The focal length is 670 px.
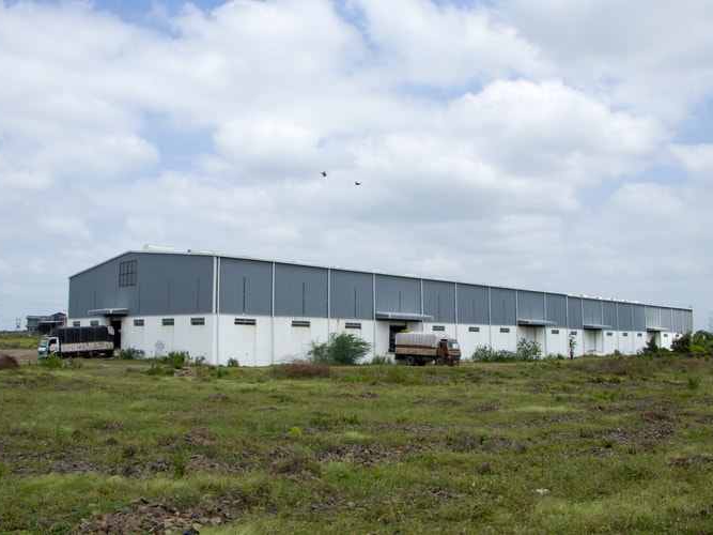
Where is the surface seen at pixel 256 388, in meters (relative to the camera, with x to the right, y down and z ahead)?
(-4.30, 5.20, 28.57)

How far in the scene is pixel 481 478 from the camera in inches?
456

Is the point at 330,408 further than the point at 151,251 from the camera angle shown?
No

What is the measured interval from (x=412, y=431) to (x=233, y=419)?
5.10 meters

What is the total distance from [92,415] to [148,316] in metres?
31.4

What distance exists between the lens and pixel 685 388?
31194 millimetres

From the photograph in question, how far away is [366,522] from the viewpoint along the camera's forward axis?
29.7 feet

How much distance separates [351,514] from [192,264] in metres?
38.4

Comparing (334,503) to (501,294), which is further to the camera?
(501,294)

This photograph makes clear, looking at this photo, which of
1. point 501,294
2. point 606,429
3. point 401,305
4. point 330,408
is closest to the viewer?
point 606,429

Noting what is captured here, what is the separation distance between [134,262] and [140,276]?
1505mm

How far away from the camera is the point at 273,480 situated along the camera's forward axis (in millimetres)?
11265

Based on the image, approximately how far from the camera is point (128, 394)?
24907 millimetres

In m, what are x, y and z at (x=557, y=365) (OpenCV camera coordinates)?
(15.98, 7.79, 52.94)

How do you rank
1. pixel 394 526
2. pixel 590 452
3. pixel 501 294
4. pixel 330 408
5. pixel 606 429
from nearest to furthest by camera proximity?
pixel 394 526
pixel 590 452
pixel 606 429
pixel 330 408
pixel 501 294

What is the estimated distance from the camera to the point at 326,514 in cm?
951

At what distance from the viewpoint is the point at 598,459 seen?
13.3 meters

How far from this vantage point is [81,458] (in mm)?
13249

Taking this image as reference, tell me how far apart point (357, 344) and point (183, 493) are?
4100 centimetres

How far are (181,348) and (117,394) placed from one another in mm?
21266

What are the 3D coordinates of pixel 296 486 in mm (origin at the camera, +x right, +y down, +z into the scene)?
(-986, 3601, 10982)

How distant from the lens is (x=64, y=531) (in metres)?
8.52

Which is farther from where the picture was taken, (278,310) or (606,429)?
(278,310)
